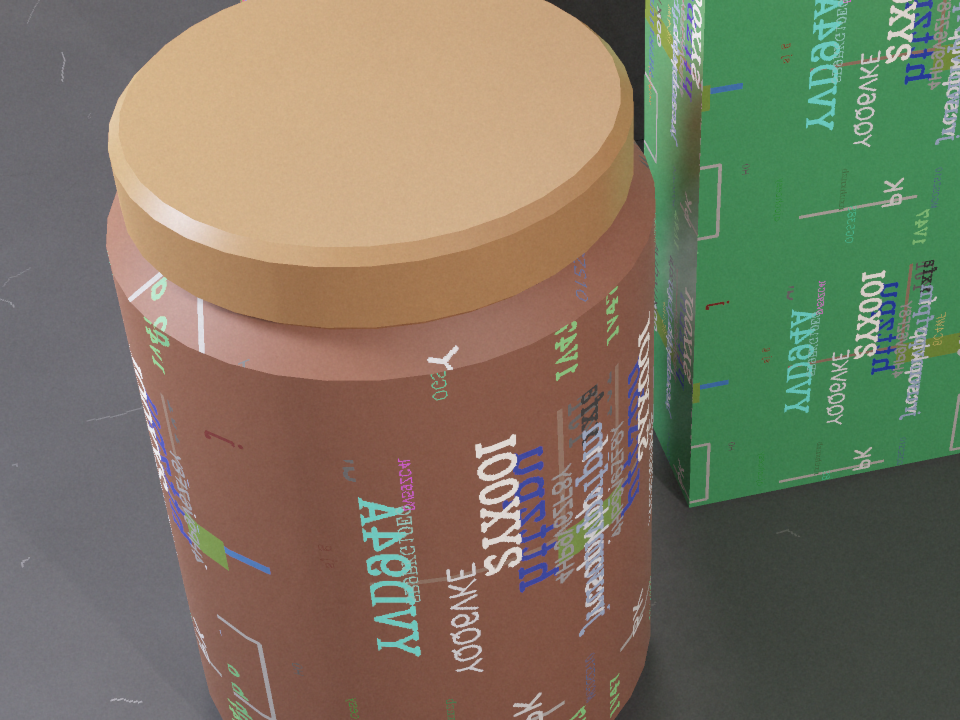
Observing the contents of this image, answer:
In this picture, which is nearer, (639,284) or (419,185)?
(419,185)

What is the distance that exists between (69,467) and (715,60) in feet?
0.590

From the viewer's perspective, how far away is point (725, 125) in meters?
0.331

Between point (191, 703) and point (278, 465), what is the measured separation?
0.099 metres

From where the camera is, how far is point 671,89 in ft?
1.132

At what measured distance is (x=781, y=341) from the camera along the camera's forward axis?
368 millimetres

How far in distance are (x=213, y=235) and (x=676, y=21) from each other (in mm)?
112

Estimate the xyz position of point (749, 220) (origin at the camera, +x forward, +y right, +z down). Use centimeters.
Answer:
(34.6, 5.1, -2.6)

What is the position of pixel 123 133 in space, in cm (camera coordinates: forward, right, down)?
(28.1, -5.5, -3.5)

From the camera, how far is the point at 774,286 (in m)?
0.358

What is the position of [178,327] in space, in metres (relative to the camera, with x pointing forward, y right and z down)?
(0.275, -0.045, -0.005)

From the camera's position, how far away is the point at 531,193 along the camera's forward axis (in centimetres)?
26.4

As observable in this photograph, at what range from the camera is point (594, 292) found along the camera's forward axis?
276 millimetres

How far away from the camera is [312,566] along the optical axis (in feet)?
0.961

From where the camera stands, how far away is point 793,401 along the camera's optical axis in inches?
14.94

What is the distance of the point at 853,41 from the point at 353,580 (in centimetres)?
13.0

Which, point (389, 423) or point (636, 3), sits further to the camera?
point (636, 3)

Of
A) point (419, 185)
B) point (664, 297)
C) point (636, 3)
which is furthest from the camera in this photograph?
point (636, 3)

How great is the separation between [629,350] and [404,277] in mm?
49

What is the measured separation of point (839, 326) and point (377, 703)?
0.125 m

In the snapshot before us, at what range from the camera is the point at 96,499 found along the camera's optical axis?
405mm

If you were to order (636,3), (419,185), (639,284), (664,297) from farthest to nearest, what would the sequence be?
(636,3)
(664,297)
(639,284)
(419,185)

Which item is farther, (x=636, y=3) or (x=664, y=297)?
(x=636, y=3)
